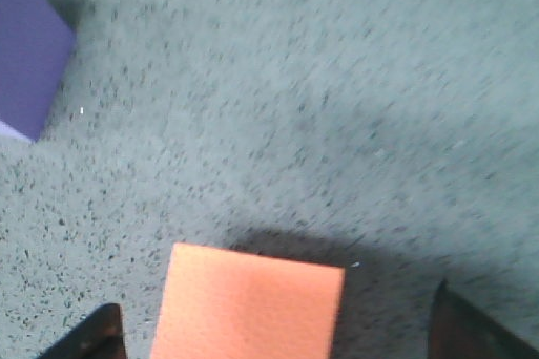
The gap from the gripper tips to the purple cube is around 17.9 cm.
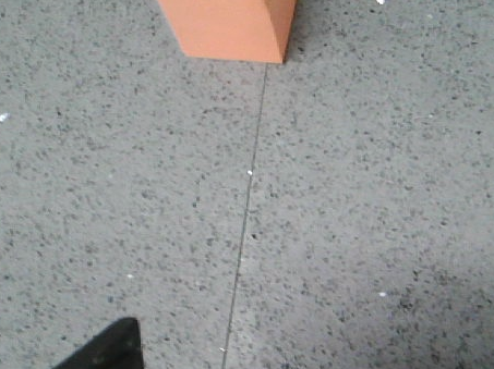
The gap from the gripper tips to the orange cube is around 21.4 cm.
